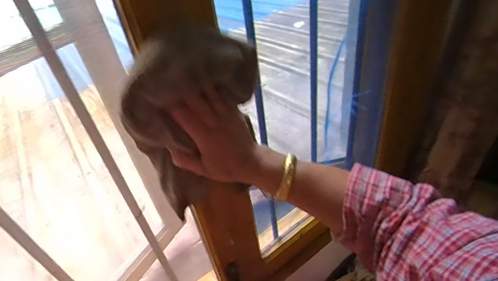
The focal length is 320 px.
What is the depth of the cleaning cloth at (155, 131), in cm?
37.7
